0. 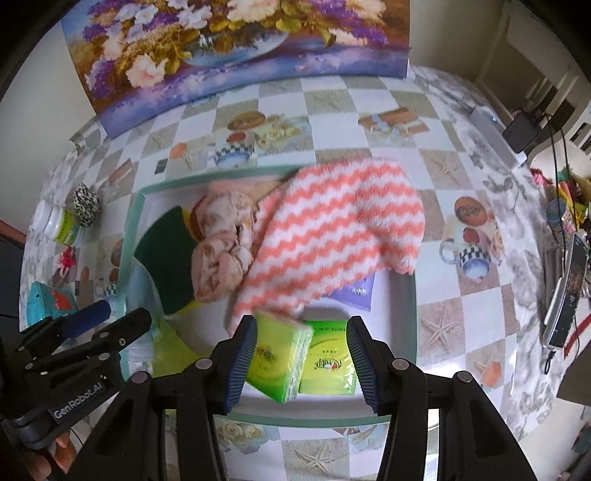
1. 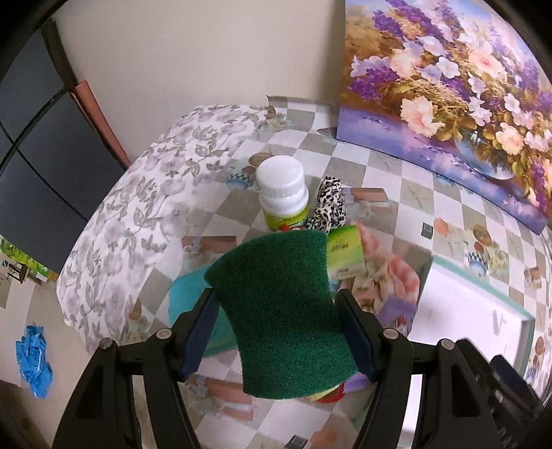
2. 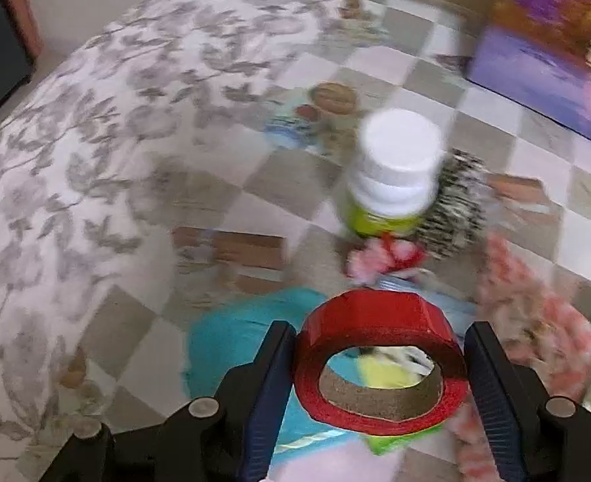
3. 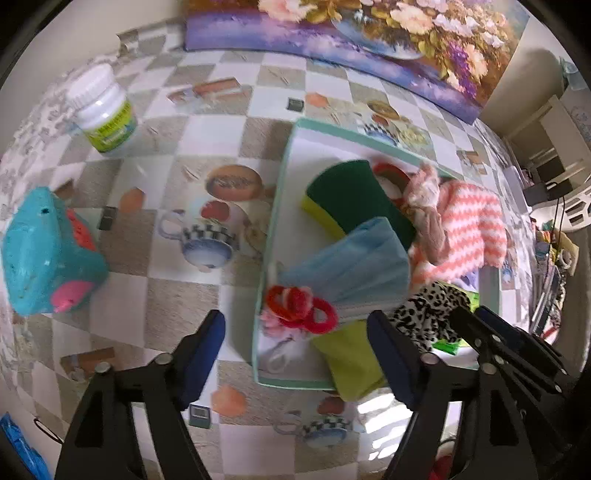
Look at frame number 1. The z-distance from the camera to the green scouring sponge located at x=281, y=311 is 104 millimetres.
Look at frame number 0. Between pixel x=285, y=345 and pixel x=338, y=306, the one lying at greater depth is pixel x=338, y=306.
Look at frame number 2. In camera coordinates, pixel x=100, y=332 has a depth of 287 millimetres.
